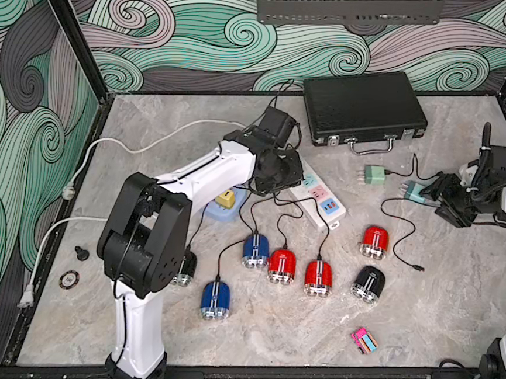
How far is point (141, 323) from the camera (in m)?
0.573
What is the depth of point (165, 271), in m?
0.527
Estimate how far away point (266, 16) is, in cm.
107.5
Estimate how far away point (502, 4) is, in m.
1.067
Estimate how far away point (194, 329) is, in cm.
82.8
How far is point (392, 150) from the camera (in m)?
1.099
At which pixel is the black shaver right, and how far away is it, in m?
(369, 282), 0.852 m
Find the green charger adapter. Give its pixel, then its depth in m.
(371, 174), 1.033 m
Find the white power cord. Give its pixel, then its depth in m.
(67, 192), 1.054 m
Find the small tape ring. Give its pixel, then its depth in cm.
(69, 280), 88.4 cm
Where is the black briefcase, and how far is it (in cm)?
(388, 102), 116.1 cm
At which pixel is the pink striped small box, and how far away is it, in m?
(363, 340), 0.785 m
